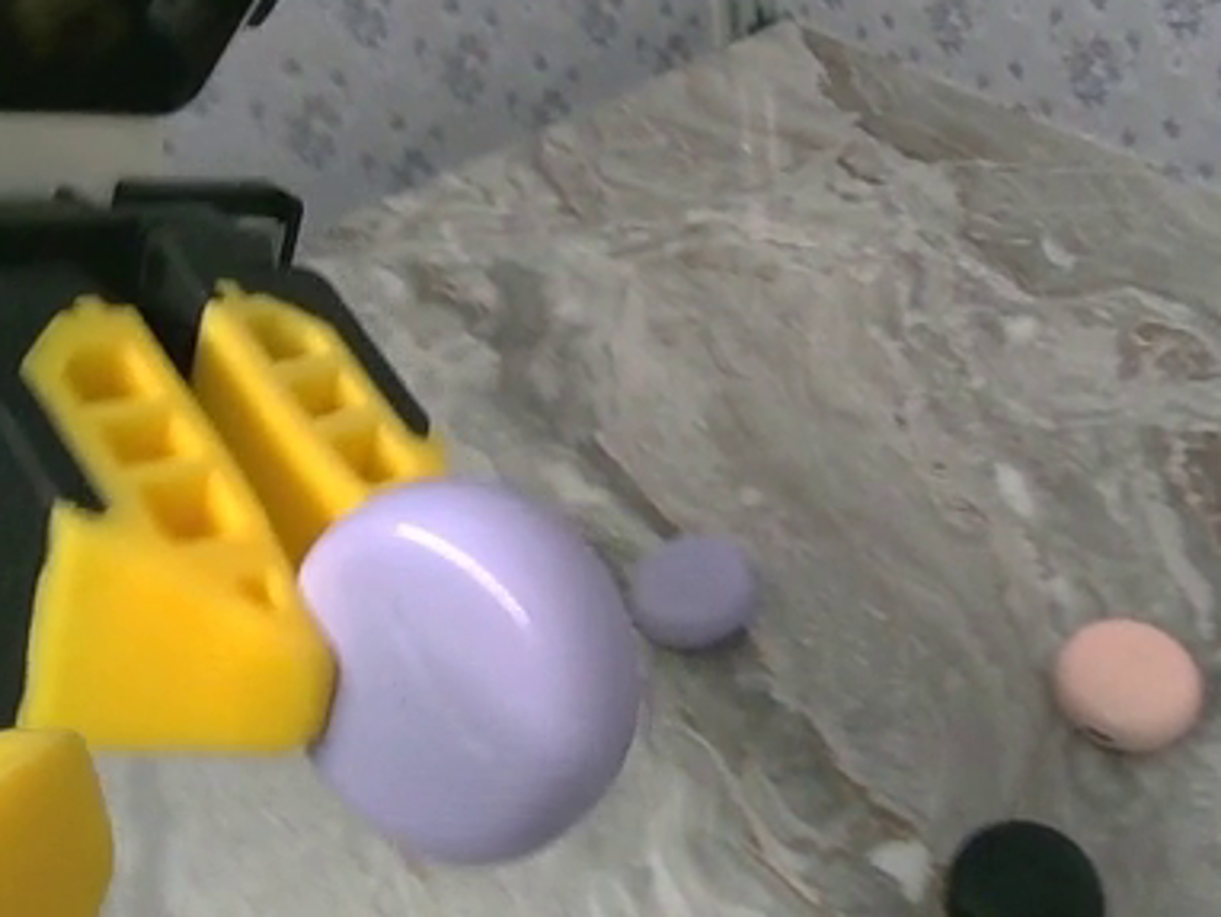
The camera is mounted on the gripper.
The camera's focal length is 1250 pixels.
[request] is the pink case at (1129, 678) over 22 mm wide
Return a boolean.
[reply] true
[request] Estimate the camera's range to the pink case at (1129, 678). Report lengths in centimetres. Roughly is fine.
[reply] 44 cm
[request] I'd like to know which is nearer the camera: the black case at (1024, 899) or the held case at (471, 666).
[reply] the held case
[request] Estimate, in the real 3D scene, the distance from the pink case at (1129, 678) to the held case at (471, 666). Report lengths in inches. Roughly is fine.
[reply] 14 in
